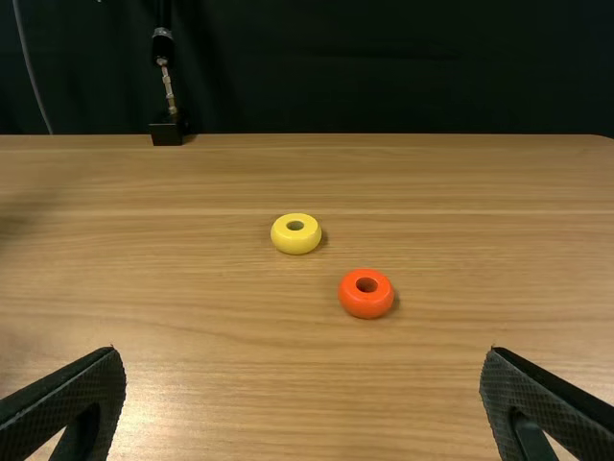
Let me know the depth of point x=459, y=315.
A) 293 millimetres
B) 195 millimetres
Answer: A) 293 millimetres
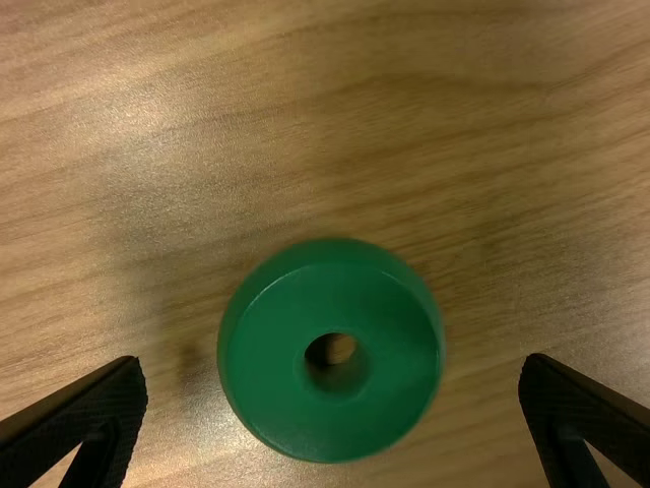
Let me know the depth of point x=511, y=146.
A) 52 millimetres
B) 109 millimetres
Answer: B) 109 millimetres
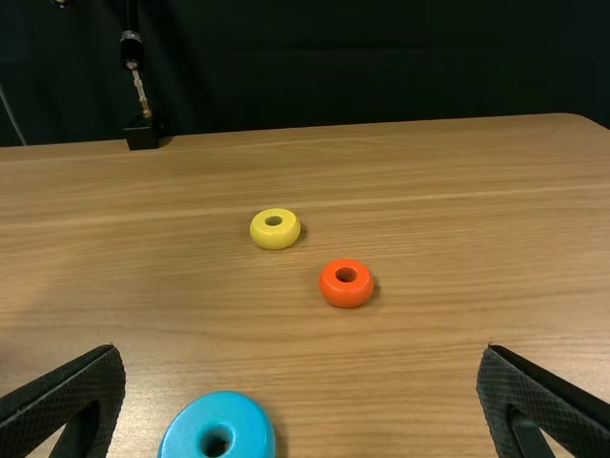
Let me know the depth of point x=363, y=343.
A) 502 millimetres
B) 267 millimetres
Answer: B) 267 millimetres
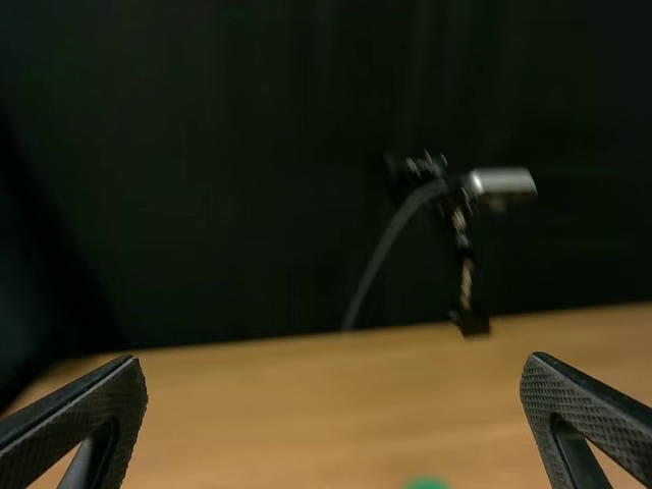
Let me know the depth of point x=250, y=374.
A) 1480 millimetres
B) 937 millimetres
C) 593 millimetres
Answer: C) 593 millimetres
